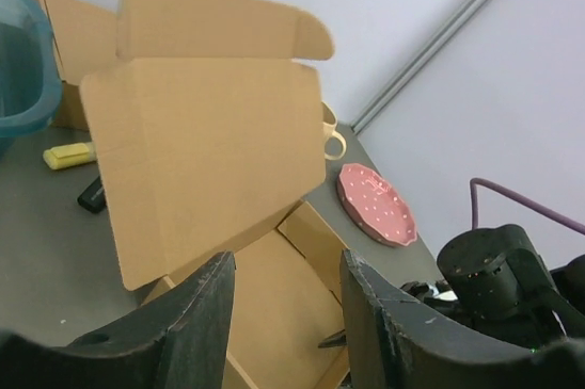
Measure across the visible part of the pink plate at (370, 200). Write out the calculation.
True span ~ 18.9 cm
Edges: (340, 172), (411, 242)
Apparent span = sqrt((411 - 340)**2 + (242 - 172)**2) = 100 px
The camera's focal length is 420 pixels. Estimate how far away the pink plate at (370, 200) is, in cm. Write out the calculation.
Depth = focal length * true span / apparent span = 420 * 18.9 / 100 = 79.4 cm
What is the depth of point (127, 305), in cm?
39.3
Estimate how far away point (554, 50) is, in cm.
75.6
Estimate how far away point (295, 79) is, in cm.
52.5
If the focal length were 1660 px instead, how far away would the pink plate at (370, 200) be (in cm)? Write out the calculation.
Depth = focal length * true span / apparent span = 1660 * 18.9 / 100 = 313.7 cm
